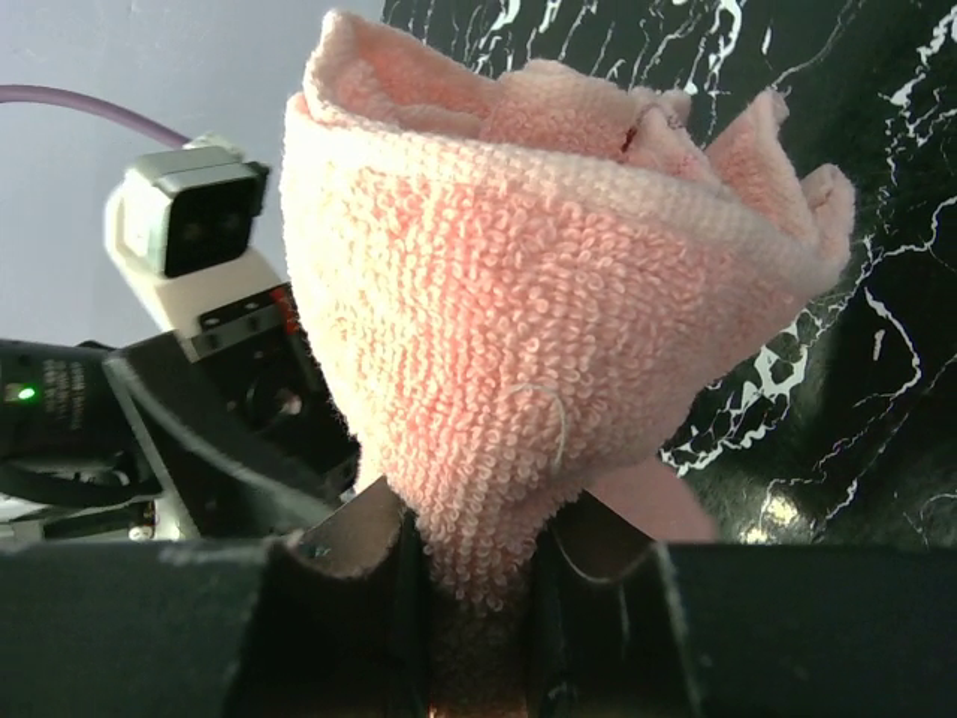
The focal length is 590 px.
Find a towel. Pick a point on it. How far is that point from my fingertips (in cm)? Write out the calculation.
Where the fingertips would meet: pixel (477, 441), depth ≈ 14.9 cm
Towel: pixel (527, 268), depth ≈ 7.5 cm
Forward = object depth - fingertip depth = 7.5 - 14.9 = -7.4 cm
Right of the fingertips ≈ 0.7 cm
Down from the fingertips ≈ -3.2 cm
Total distance = sqrt(forward^2 + right^2 + down^2) = sqrt((-7.4)^2 + 0.7^2 + (-3.2)^2) = 8.1 cm
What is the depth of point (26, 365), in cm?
23.2
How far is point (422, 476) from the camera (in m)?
0.09
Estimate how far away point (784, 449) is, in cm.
24.1
